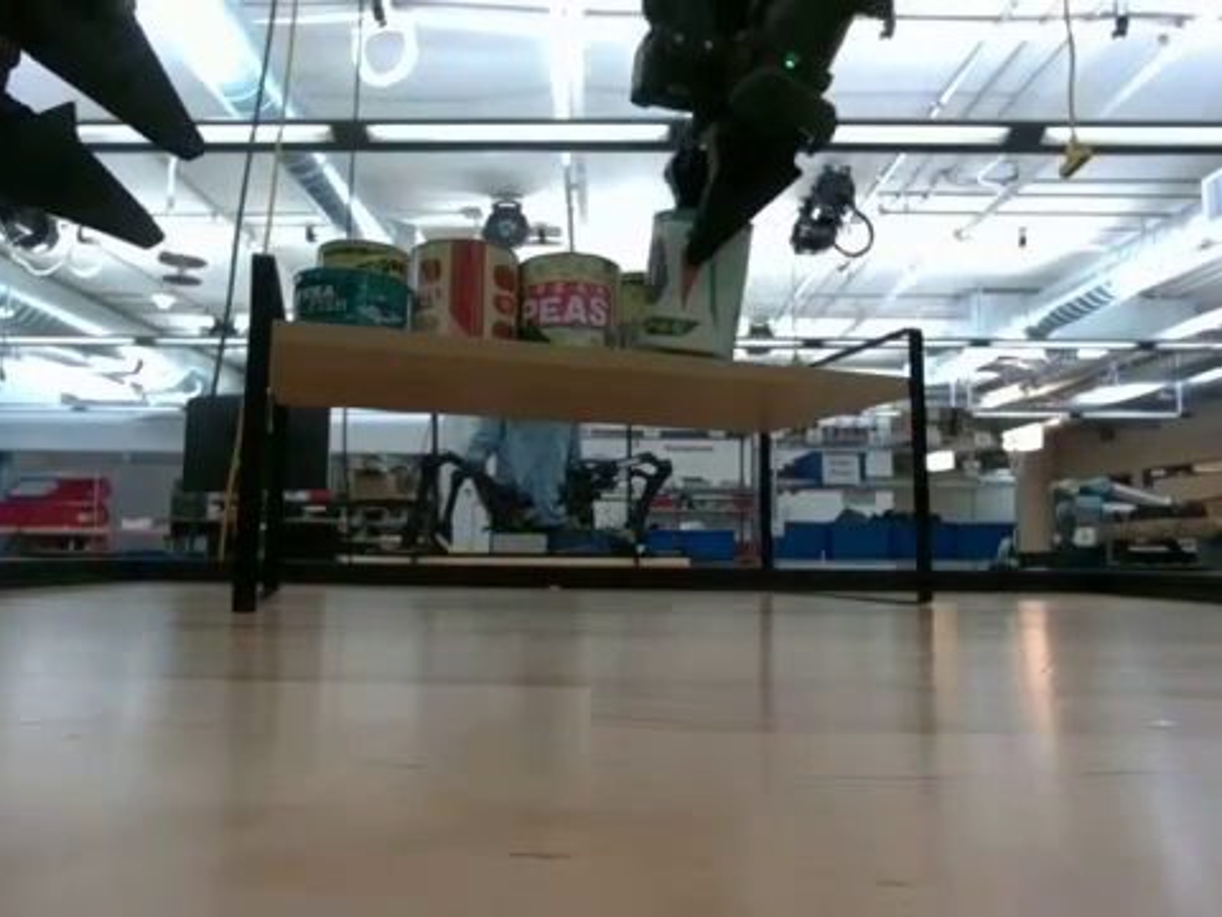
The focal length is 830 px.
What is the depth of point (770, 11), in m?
0.507
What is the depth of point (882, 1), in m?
0.515
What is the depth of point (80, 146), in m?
0.354
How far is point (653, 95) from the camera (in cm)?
53.2
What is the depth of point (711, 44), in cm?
47.9
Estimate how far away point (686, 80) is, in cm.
49.7
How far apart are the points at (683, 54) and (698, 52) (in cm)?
0.9
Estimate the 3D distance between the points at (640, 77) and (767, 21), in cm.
8.6
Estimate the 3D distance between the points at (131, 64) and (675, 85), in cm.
31.6
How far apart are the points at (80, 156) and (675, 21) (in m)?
0.316
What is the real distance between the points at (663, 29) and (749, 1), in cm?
9.0
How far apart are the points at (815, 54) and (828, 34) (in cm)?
1.5
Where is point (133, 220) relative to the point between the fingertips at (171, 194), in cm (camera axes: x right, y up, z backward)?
-2.4, -0.6, -1.6
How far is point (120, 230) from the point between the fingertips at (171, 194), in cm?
3.2
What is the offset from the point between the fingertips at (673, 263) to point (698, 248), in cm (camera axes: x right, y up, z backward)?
1.2, 0.1, 3.4
